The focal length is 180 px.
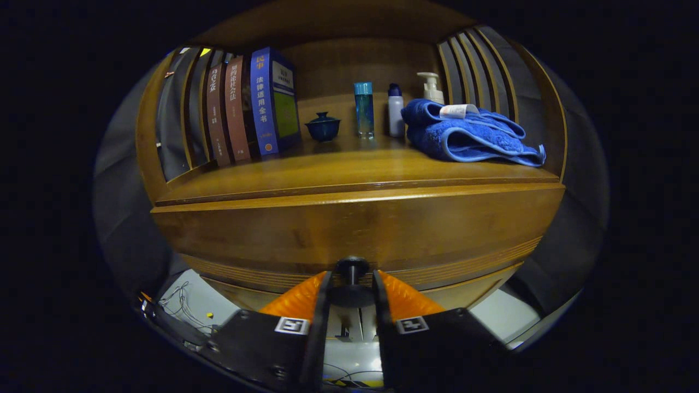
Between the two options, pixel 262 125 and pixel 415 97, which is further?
pixel 415 97

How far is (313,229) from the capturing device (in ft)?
0.38

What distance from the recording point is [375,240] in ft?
0.39

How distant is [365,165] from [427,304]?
134 millimetres

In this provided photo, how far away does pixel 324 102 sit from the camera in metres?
0.41

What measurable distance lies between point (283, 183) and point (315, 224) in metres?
0.05

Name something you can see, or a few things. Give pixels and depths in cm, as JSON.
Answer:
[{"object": "cabinet", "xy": [350, 228], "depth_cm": 11.4}]

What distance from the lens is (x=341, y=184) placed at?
0.12m

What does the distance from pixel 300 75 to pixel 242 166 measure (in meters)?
0.38

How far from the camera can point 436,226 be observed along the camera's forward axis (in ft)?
0.37

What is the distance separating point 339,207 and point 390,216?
0.105ft

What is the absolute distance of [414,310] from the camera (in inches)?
2.93

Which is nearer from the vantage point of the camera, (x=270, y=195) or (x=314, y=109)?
(x=270, y=195)

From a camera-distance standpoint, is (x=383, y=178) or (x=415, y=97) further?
(x=415, y=97)

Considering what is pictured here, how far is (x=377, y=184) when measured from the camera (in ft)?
0.38

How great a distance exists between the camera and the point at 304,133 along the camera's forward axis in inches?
17.30

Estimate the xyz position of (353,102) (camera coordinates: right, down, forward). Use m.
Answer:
(0.000, -0.317, 0.418)

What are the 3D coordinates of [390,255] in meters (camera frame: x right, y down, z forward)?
(0.027, 0.044, 0.126)
